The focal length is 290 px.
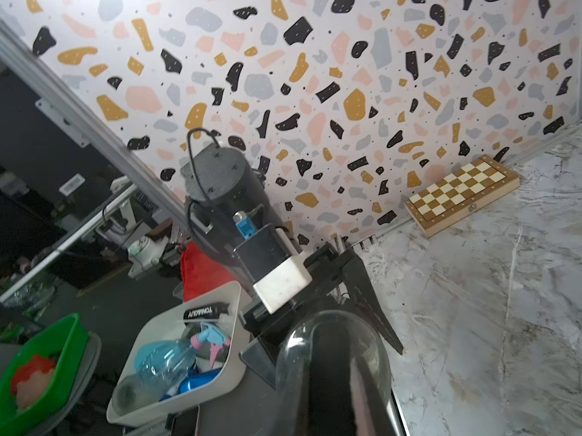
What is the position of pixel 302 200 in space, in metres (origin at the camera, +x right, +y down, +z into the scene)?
(0.036, -0.044, 0.768)

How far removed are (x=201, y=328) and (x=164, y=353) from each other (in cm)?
8.9

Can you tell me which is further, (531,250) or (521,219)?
(521,219)

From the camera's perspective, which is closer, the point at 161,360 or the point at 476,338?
the point at 476,338

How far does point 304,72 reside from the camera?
0.603m

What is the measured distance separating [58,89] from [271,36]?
39.6cm

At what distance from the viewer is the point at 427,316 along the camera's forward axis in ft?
1.784

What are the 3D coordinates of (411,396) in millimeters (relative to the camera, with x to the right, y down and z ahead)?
(208, 284, 475)

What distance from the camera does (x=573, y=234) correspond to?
476 millimetres

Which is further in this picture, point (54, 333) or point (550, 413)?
point (54, 333)

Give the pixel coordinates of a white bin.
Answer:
(236,305)

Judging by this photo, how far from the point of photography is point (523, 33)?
561 mm

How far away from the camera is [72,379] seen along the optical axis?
3.826 feet

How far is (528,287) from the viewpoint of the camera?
46.8 centimetres

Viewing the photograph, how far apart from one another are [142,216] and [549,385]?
927 millimetres

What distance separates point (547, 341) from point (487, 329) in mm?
84

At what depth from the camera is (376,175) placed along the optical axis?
739 millimetres

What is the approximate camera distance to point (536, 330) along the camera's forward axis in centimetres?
42.5
